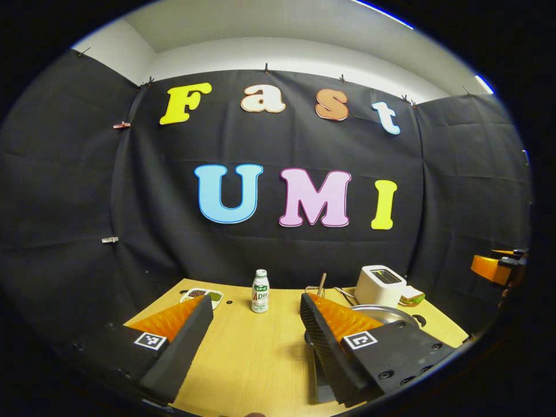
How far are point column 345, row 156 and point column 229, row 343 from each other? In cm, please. 101.5cm.
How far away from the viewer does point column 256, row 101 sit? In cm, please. 84.3cm.
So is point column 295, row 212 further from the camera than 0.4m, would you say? Yep.
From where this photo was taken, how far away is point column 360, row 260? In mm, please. 852mm.
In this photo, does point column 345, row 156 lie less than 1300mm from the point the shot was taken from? Yep.
